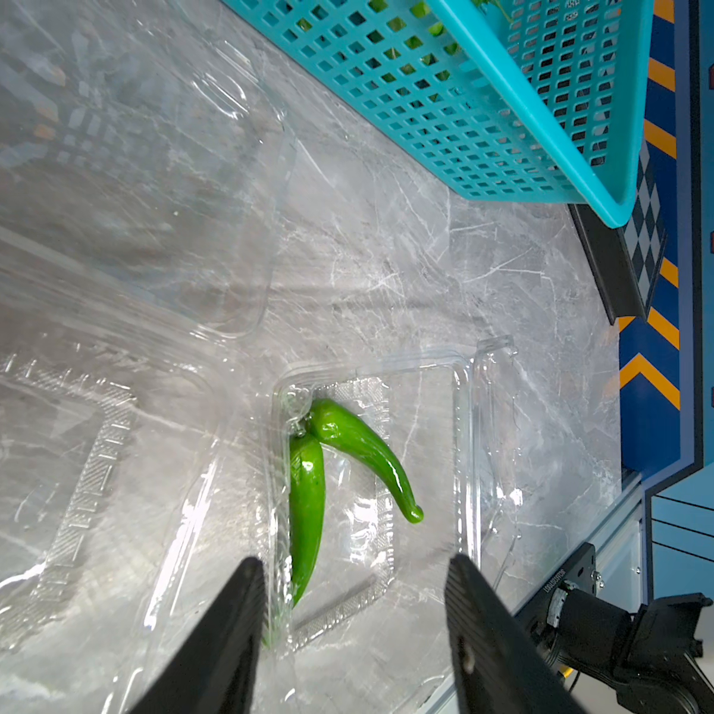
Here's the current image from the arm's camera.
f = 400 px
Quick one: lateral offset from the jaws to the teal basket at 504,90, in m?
That's 0.057 metres right.
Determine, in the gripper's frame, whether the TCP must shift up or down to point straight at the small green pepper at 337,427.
The gripper should go down.
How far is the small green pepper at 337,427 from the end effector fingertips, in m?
Looks like 0.129 metres.
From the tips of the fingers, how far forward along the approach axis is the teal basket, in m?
0.122 metres along the approach axis.
